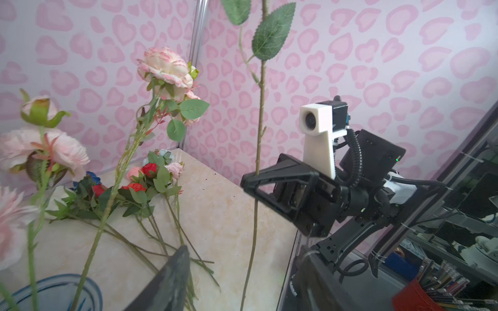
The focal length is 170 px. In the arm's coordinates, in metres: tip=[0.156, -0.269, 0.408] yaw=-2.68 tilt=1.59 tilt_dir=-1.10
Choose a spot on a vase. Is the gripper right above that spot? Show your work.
Vase: pixel (56, 287)
Spot straight below the gripper: below the image
Gap right in the image ≈ -0.170 m
Gap up in the image ≈ 0.063 m
Image right, in the arm's axes = (cos(yaw), sin(yaw)) = (cos(-2.68), sin(-2.68)) = (-0.895, -0.445)
Image up, in the arm's axes = (-sin(yaw), cos(yaw)) = (0.445, -0.895)
Move = gap right × image right + gap up × image up = -0.170 × (-0.895, -0.445) + 0.063 × (0.445, -0.895) = (0.180, 0.019) m
Target = tip + move = (0.156, -0.269) + (0.180, 0.019) = (0.336, -0.250) m
Distance to move = √(0.180² + 0.019²) = 0.181 m
Lined up (within 0.02 m)? 0.181 ≥ 0.02, so no
